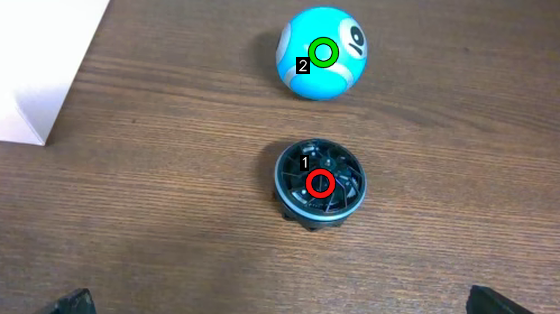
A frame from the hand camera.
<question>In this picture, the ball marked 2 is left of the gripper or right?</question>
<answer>Right.</answer>
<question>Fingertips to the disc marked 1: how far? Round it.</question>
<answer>Approximately 12 cm.</answer>
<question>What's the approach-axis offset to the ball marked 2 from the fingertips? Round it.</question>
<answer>Approximately 16 cm.</answer>
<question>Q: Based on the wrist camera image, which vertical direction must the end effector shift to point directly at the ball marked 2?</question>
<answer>Up.</answer>
